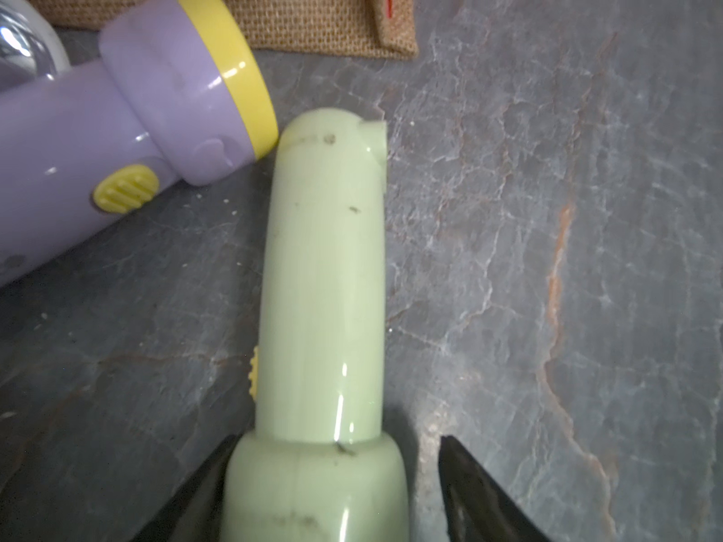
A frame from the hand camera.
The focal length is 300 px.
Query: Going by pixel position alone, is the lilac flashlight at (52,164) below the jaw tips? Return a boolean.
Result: False
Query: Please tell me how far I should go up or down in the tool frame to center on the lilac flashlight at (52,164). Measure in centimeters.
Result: Up by 7.7 cm
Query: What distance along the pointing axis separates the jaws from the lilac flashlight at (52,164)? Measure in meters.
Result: 0.015 m
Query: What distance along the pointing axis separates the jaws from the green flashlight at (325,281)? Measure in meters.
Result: 0.007 m
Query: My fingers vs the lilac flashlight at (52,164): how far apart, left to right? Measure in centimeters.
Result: Left by 7.1 cm
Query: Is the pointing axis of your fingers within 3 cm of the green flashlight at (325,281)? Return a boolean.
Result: False
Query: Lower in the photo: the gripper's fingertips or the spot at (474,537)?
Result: The spot at (474,537)
